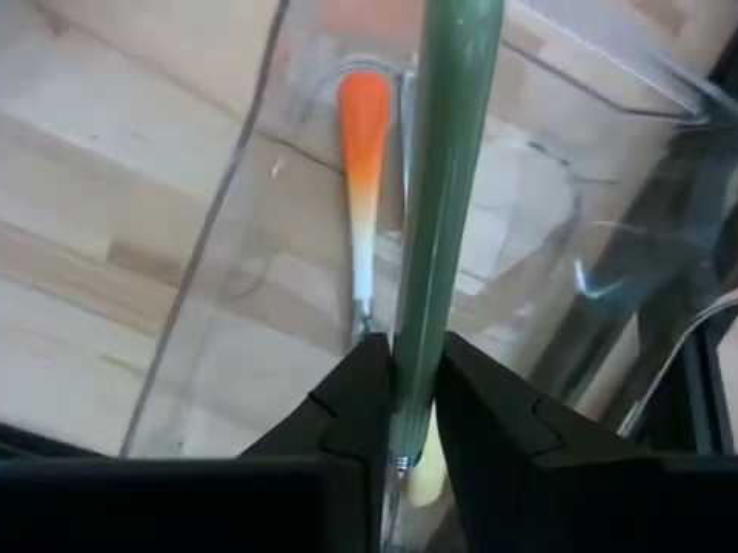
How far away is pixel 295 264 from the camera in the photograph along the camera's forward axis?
24.4 centimetres

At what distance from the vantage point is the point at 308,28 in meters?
0.215

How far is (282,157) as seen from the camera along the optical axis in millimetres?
229

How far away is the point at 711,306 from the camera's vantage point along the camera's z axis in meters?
0.194

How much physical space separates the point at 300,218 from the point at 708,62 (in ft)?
0.695

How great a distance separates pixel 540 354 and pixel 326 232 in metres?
0.136

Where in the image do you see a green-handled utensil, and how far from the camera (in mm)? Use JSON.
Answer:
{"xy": [435, 200], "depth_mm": 76}

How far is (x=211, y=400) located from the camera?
0.850 feet

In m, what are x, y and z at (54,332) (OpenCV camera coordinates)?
(-0.151, 0.027, 0.239)

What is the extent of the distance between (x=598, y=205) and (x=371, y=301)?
0.414 feet

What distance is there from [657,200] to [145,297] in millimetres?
254

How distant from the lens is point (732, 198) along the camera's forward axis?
0.765 ft

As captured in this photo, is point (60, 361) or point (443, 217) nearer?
point (443, 217)

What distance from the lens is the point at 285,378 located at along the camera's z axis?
260 mm

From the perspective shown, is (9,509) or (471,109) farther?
(471,109)

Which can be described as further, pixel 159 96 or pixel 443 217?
pixel 159 96

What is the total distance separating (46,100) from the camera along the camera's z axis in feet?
0.693

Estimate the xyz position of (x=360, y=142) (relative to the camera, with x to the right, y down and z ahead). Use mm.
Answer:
(-4, -62, 229)

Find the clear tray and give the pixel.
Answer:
(684,185)
